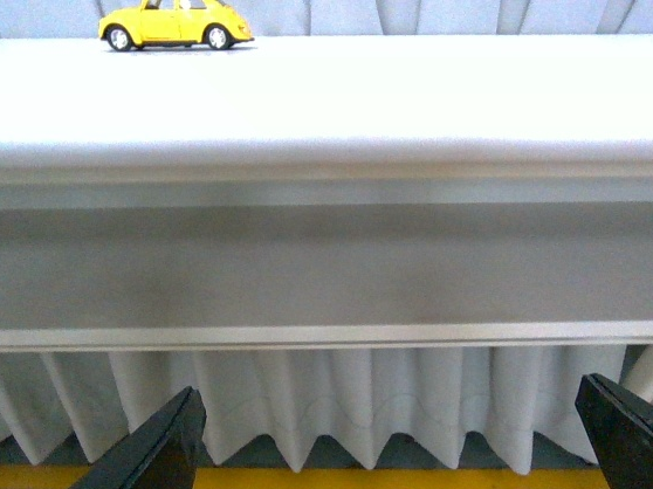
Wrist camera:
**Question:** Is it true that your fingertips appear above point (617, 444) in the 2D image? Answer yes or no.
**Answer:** yes

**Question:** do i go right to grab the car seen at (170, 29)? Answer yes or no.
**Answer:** no

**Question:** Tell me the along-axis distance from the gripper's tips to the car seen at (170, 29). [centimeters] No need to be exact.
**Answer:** 41

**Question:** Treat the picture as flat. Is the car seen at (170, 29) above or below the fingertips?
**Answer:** above

